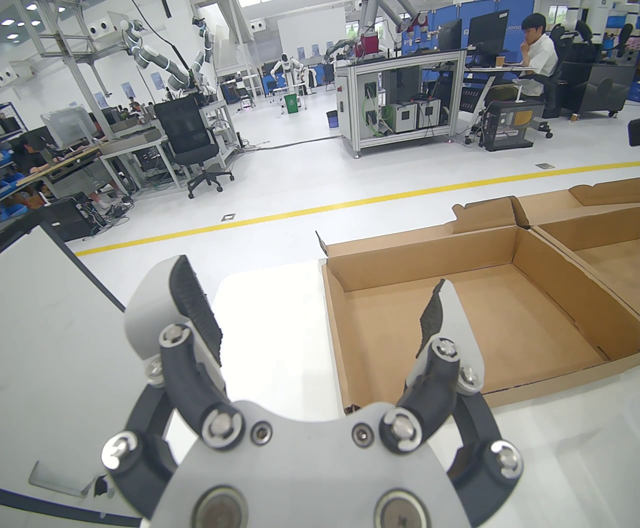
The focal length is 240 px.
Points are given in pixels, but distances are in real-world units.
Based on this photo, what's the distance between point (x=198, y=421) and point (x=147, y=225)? Roughly 3.05 metres.
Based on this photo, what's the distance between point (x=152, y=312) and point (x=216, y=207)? Roughly 2.70 metres.
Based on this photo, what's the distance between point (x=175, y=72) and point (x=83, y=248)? Roughly 2.32 metres.
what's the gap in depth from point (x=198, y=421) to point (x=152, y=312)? Roughly 0.02 metres.
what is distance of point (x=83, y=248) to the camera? Roughly 2.43 metres.
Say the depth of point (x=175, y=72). Roughly 2.73 metres.
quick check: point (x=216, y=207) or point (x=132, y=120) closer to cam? Point (x=216, y=207).
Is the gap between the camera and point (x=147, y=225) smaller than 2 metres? No.
